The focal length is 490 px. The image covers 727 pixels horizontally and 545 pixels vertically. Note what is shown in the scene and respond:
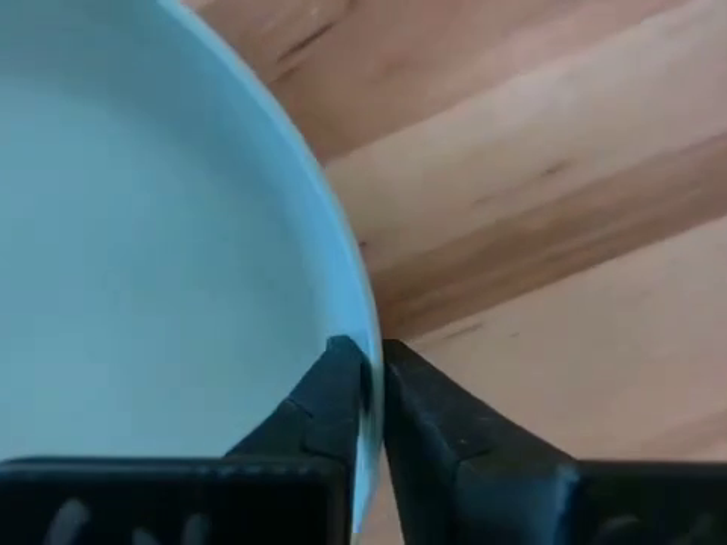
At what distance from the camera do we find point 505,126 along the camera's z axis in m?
0.10

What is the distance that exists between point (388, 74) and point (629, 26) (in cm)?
4.7

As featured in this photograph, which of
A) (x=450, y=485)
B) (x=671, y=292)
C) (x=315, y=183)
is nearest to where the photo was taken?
(x=450, y=485)

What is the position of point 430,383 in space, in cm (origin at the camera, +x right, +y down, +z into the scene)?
(1.1, 1.9, 8.2)

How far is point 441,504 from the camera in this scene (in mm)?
65

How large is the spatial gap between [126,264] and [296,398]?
0.205 ft

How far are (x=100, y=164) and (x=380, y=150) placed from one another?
6.0 centimetres

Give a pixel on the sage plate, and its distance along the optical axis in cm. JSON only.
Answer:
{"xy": [52, 259], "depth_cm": 10.9}

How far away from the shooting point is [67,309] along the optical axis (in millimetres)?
114

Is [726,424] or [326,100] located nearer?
[326,100]

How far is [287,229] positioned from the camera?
0.350ft

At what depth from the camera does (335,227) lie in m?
0.10

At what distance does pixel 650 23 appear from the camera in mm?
99

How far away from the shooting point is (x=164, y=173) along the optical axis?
0.339 ft

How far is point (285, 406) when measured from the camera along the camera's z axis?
0.07 metres

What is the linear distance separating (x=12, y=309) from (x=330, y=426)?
3.71 inches

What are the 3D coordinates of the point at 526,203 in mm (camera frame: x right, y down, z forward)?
(35, -15, 109)

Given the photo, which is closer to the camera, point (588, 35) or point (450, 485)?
point (450, 485)
